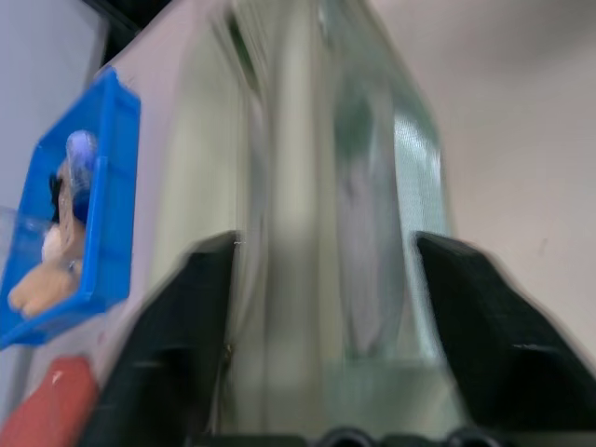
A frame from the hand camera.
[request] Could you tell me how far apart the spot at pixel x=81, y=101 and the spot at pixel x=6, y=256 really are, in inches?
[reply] about 10.1 inches
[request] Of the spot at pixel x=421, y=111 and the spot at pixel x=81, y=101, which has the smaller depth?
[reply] the spot at pixel x=421, y=111
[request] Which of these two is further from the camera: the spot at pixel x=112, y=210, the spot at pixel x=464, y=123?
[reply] the spot at pixel x=112, y=210
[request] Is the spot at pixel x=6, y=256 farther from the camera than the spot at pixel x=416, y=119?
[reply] yes
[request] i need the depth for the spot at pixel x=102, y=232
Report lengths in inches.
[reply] about 16.0 inches
